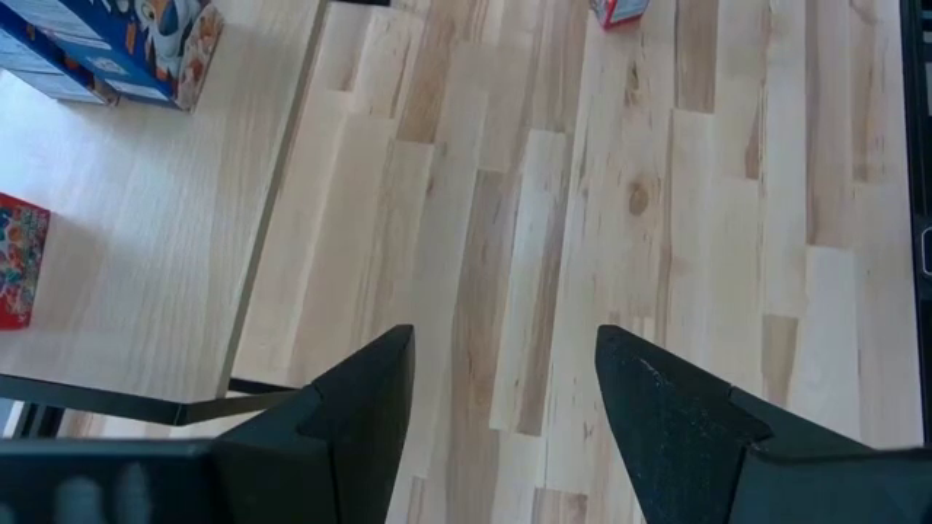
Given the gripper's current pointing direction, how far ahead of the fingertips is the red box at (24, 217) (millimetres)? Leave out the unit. 166
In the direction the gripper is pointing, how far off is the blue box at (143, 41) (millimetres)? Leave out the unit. 181
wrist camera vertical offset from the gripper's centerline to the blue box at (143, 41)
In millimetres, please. up 83
